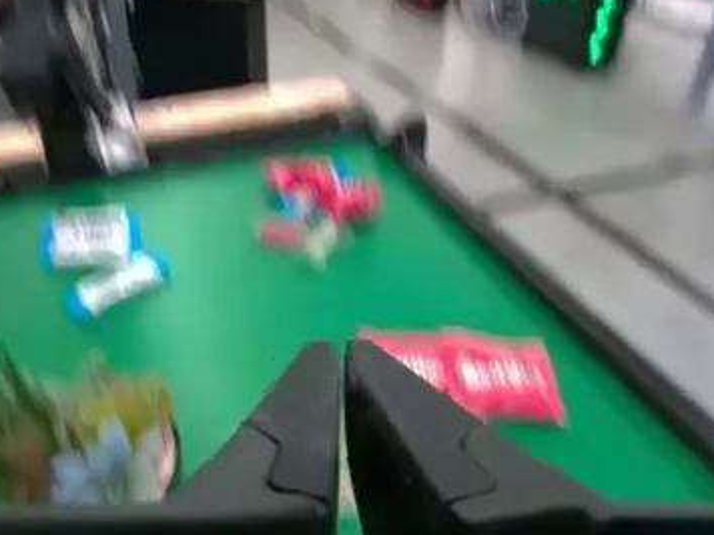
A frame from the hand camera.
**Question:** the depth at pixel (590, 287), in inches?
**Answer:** 78.4 in or so.

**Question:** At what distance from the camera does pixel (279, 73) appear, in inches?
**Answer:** Its depth is about 128.7 in.

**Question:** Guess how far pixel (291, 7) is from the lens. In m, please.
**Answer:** 4.241 m or so.

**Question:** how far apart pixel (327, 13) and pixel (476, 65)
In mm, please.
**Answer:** Around 1200 mm, point to point.

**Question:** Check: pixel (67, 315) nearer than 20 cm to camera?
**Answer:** No

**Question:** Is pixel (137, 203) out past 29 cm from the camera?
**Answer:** Yes

